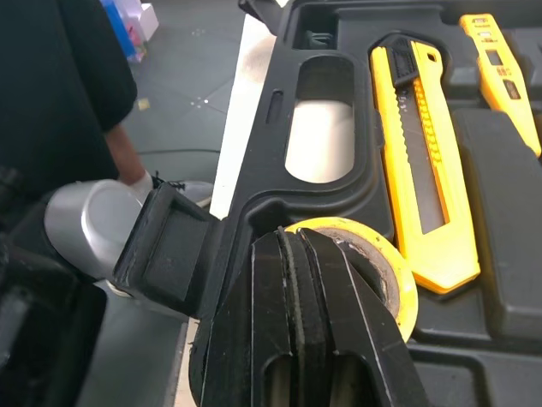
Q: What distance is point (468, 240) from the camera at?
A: 114 mm.
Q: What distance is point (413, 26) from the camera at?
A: 198 mm.
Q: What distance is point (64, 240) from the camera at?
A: 288 mm.
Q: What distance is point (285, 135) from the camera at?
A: 145 mm.
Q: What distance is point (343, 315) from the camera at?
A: 60 mm.
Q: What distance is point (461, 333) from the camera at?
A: 101 mm.
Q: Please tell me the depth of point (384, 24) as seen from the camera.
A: 201 mm.
